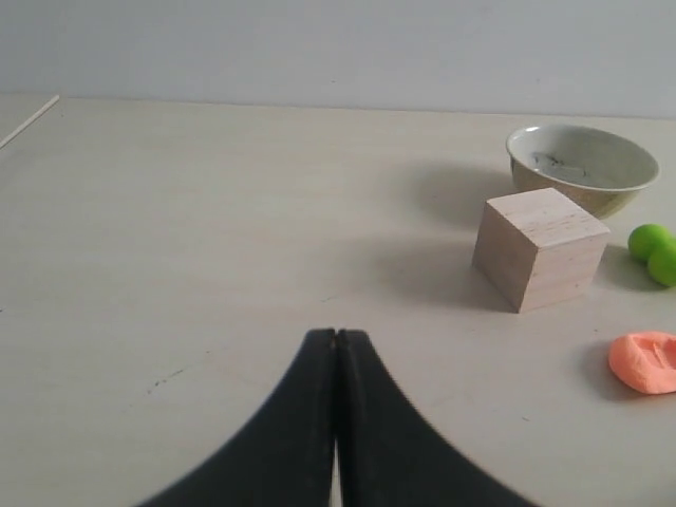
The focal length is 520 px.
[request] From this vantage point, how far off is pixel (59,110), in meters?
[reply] 0.634
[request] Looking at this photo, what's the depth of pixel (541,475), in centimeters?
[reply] 27.7
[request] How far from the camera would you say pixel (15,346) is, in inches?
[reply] 13.3
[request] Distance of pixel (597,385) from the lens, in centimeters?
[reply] 32.5
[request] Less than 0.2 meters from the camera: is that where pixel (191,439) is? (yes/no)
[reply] No
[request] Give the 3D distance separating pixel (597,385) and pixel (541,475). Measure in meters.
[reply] 0.079
